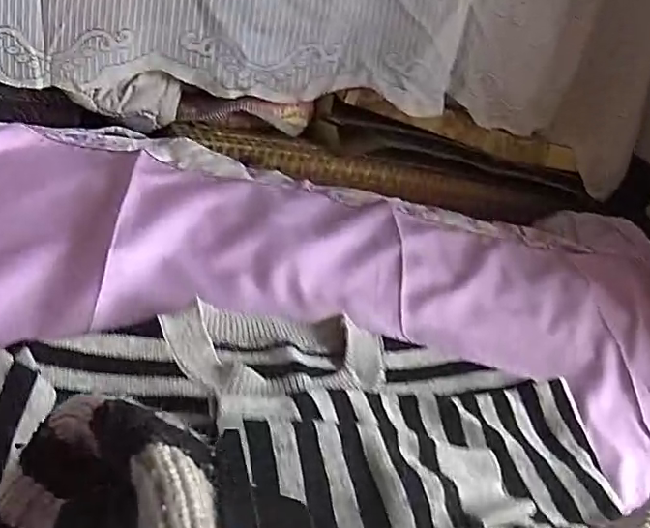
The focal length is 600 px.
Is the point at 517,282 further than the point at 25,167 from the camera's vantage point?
Yes

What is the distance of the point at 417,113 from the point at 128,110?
1.064 ft

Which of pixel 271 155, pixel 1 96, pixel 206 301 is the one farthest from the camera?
pixel 271 155

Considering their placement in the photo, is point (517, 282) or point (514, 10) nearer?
point (517, 282)

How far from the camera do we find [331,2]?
60.0 centimetres

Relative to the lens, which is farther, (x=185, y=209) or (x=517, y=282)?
(x=517, y=282)

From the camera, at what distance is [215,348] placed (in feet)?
1.23

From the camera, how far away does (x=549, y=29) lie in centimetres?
71.3

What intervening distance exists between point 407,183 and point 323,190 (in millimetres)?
177

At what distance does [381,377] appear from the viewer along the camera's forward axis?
1.353 ft

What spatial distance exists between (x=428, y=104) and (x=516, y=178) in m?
0.24

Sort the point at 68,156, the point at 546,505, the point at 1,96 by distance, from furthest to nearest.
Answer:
1. the point at 1,96
2. the point at 68,156
3. the point at 546,505

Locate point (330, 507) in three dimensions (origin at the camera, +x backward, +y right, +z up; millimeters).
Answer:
(-281, 7, -120)

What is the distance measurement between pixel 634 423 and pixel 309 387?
340mm

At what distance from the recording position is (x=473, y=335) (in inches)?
19.90

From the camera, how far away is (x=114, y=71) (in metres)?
0.58

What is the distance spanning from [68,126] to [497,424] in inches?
20.51

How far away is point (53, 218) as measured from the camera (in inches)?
16.40

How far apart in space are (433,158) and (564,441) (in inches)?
17.83

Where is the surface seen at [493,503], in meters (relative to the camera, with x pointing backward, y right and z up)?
(-0.324, 0.106, -0.137)

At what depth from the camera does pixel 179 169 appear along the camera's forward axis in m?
0.53

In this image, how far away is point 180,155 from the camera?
56.8cm

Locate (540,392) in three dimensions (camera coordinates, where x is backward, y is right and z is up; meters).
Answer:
(-0.434, 0.170, -0.094)
